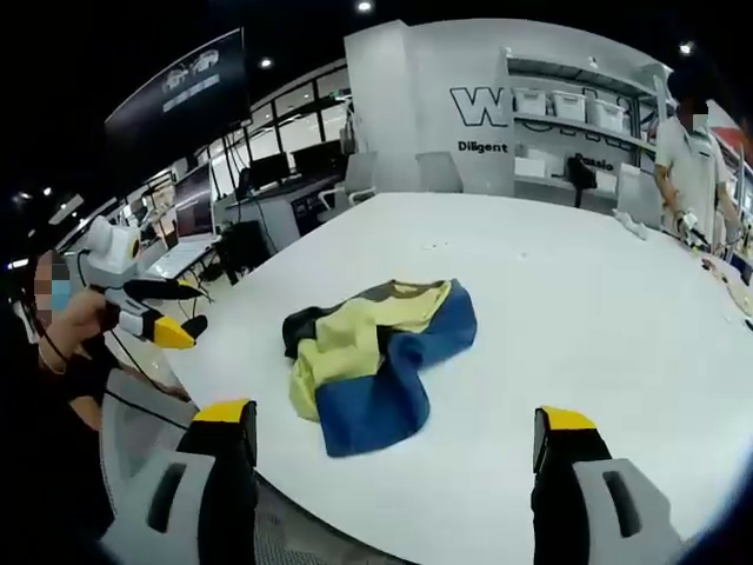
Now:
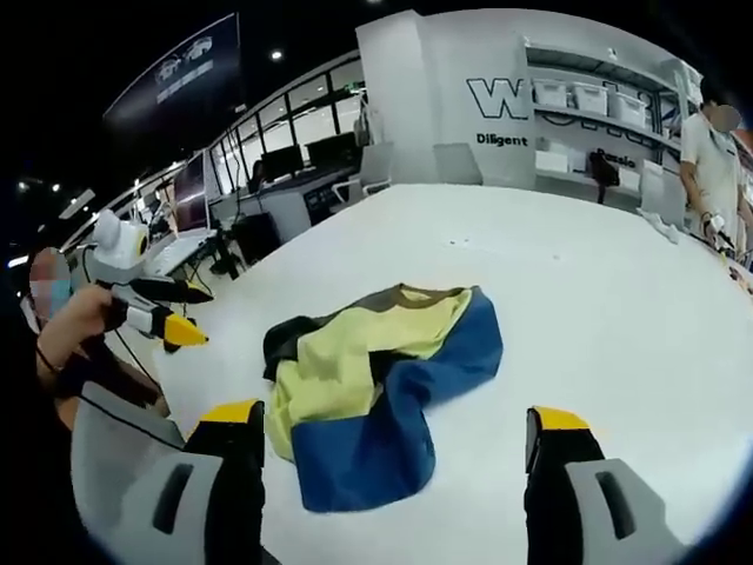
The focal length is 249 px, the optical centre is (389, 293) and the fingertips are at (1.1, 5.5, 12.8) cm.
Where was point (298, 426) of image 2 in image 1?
[320, 387]
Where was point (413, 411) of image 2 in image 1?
[411, 371]
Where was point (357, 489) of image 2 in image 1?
[370, 431]
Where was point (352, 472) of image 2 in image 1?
[366, 418]
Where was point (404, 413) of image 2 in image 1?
[403, 372]
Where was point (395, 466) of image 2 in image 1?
[399, 412]
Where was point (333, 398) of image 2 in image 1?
[349, 362]
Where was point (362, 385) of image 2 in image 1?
[372, 351]
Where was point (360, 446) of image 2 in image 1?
[371, 398]
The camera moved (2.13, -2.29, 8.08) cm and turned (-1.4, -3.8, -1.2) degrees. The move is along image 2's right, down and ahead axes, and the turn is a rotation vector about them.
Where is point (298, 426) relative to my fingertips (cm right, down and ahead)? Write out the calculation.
In image 1: (320, 387)
Lens distortion: too large to triangulate
Depth: about 20.1 cm
Right of the camera: about -8.7 cm
Down from the camera: about 12.7 cm
From the fingertips = (right, down, depth) - fingertips = (-8.7, 12.7, 20.1) - (1.1, 5.5, 12.8) = (-9.8, 7.2, 7.3) cm
Between the fingers? no
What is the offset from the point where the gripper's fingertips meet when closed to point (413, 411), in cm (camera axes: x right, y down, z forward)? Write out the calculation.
In image 1: (411, 371)
Lens distortion: too large to triangulate
Depth: about 21.2 cm
Right of the camera: about 2.3 cm
Down from the camera: about 11.0 cm
From the fingertips = (right, down, depth) - fingertips = (2.3, 11.0, 21.2) - (1.1, 5.5, 12.8) = (1.2, 5.5, 8.4) cm
Between the fingers? no
